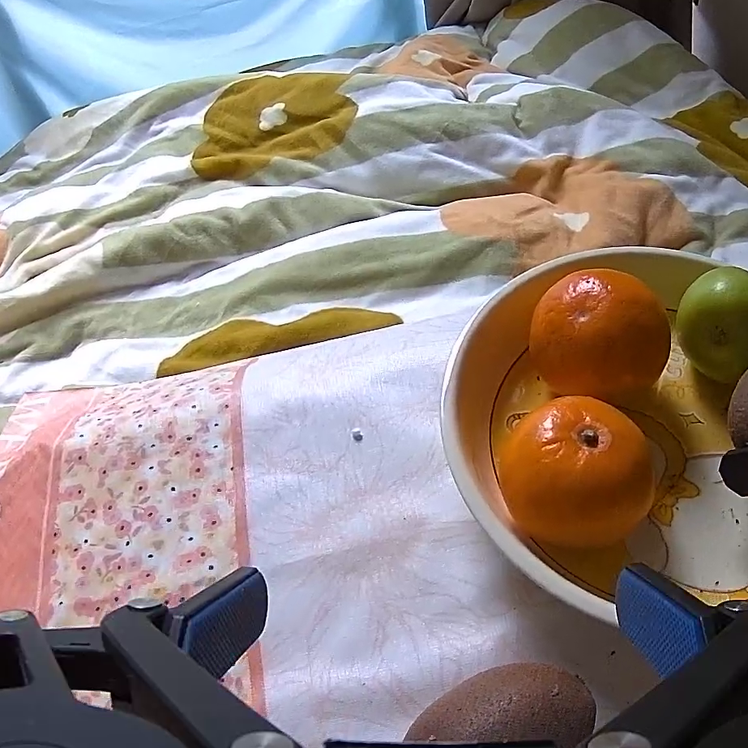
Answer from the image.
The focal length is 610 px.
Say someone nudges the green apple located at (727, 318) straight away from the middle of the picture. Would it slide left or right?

Right

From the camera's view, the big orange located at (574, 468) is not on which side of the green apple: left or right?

Right

